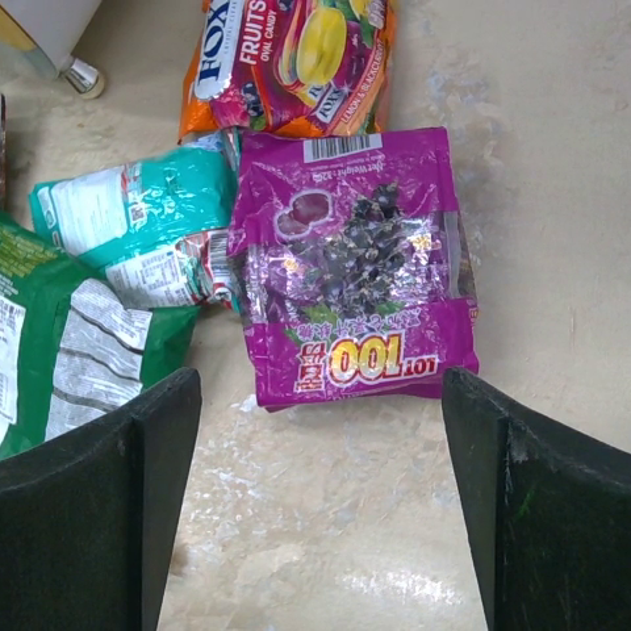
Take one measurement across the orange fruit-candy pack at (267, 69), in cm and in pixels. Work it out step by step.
Actual span ≈ 13.8 cm
Edge pixels: (189, 69), (388, 69)
Apparent span = 388 - 189 = 199 px
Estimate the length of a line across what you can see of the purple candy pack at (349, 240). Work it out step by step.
Actual span ≈ 15.0 cm
Edge pixels: (343, 139), (360, 394)
Apparent span = √((360 - 343)² + (394 - 139)²) = 256 px
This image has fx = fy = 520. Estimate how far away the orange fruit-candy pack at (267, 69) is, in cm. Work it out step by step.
Distance from the camera = focal length · actual span / apparent span = 520 · 13.8 / 199 = 36.1 cm
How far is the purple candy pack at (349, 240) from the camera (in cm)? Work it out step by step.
Distance from the camera = focal length · actual span / apparent span = 520 · 15.0 / 256 = 30.5 cm
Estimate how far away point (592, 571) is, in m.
0.07
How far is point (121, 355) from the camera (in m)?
0.32
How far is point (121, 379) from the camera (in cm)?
33.6
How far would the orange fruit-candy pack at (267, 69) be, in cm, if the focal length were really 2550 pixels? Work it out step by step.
Distance from the camera = focal length · actual span / apparent span = 2550 · 13.8 / 199 = 176.8 cm
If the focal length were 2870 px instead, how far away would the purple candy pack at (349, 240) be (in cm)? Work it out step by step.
Distance from the camera = focal length · actual span / apparent span = 2870 · 15.0 / 256 = 168.2 cm
